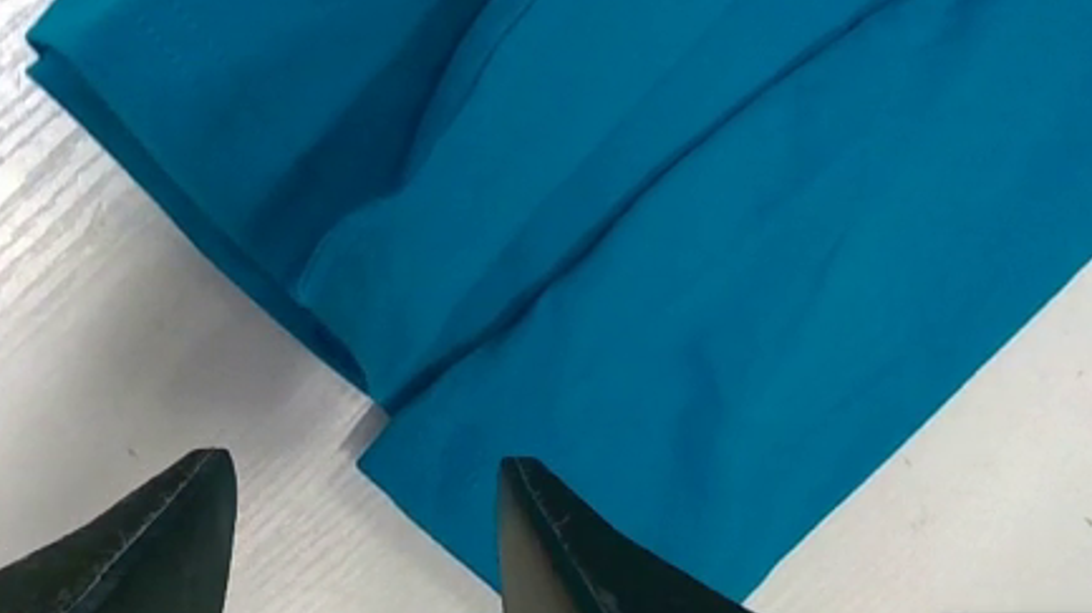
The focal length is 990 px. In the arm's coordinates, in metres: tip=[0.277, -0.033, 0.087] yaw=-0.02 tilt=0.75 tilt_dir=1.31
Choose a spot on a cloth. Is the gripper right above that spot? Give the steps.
Cloth: pixel (649, 102)
Going straight down, the gripper lands at: (307, 388)
Error right in the image ~ 0.075 m
Error up in the image ~ 0.064 m
Image right, in the arm's axes = (cos(yaw), sin(yaw)) = (cos(-0.02), sin(-0.02)) = (1.000, -0.020)
Image up, in the arm's axes = (-sin(yaw), cos(yaw)) = (0.020, 1.000)
Move = error right * image right + error up * image up = 0.075 * (1.000, -0.020) + 0.064 * (0.020, 1.000) = (0.076, 0.062) m
New position = tip + move = (0.277, -0.033) + (0.076, 0.062) = (0.353, 0.029) m
Length of the move = sqrt(0.076**2 + 0.062**2) = 0.098 m
Lined up (within 0.02 m)? 0.098 >= 0.02, so no
